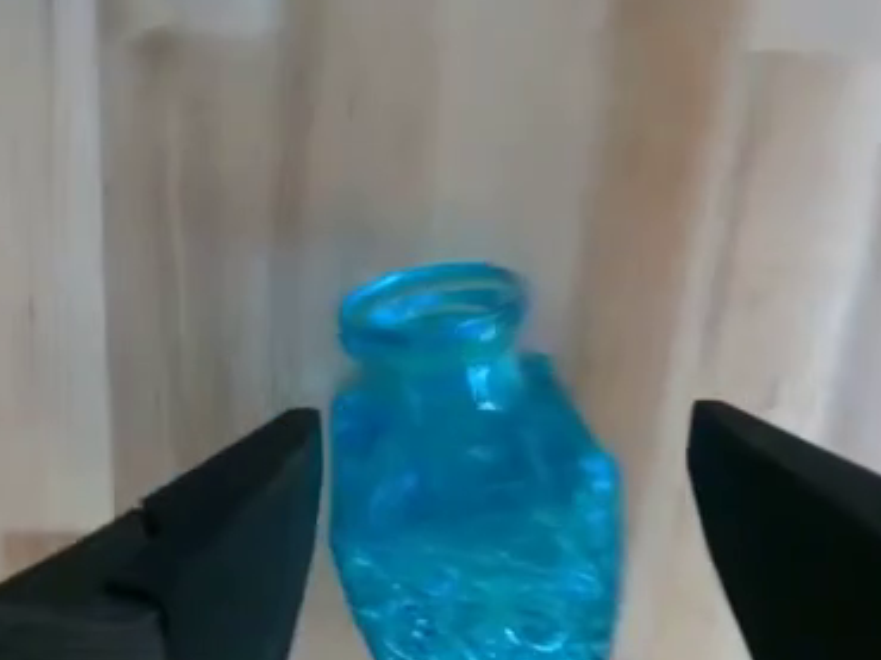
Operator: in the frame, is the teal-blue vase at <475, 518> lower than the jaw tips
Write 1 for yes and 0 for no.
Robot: 1
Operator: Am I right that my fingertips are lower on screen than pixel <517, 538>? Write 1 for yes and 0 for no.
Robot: 0
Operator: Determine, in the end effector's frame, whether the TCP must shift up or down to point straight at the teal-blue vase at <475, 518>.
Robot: down
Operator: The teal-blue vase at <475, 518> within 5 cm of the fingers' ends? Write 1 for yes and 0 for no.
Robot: 0
